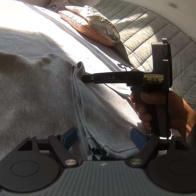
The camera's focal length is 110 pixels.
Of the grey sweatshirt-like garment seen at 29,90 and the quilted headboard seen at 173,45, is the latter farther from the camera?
yes
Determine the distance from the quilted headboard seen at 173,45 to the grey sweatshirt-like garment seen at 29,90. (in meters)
about 1.031 meters
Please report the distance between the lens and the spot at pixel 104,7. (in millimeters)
about 1154 millimeters
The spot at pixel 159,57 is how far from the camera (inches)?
about 6.4 inches
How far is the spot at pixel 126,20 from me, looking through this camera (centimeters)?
about 96.1 centimeters
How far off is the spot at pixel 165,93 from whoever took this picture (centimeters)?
about 16.2 centimeters
